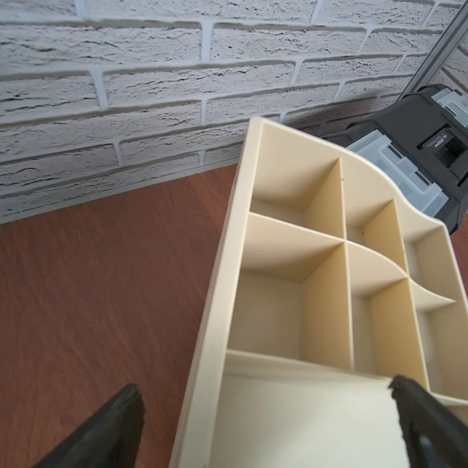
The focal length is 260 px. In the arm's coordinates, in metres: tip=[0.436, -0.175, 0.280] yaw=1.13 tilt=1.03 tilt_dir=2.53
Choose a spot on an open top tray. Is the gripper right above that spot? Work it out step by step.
Open top tray: at (309, 251)
Going straight down, the gripper lands at: (213, 403)
Offset right in the image ≈ 0.031 m
Offset up in the image ≈ 0.072 m
Image right, in the arm's axes = (cos(yaw), sin(yaw)) = (cos(1.13), sin(1.13)) = (0.427, 0.904)
Image up, in the arm's axes = (-sin(yaw), cos(yaw)) = (-0.904, 0.427)
Move = offset right × image right + offset up × image up = 0.031 × (0.427, 0.904) + 0.072 × (-0.904, 0.427) = (-0.052, 0.059) m
Goal = tip + move = (0.436, -0.175) + (-0.052, 0.059) = (0.384, -0.116) m
Length of the move = √((-0.052)² + 0.059²) = 0.079 m
Lined up (within 0.02 m)? 0.079 ≥ 0.02, so no
